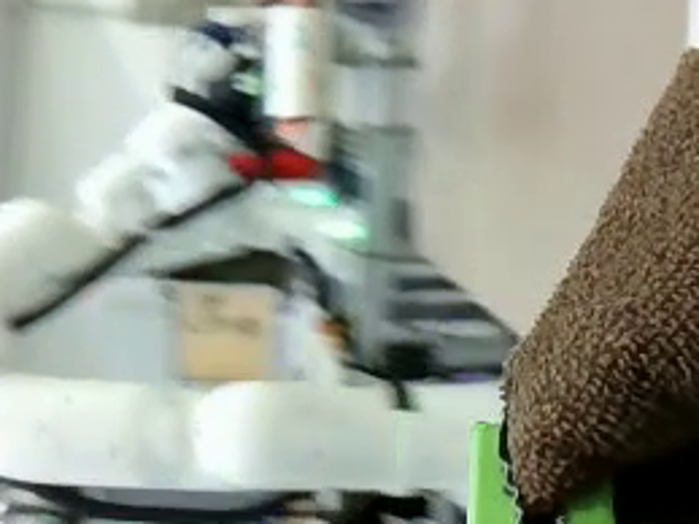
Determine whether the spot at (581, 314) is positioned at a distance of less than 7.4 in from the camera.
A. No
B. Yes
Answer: B
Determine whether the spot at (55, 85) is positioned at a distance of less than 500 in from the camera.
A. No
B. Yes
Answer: B
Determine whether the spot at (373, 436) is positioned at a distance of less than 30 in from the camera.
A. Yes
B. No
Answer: B
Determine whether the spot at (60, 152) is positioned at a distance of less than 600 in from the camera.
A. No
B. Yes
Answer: B
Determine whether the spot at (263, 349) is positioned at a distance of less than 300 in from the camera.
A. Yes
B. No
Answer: A
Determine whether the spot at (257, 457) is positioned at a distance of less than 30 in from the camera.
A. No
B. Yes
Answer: A
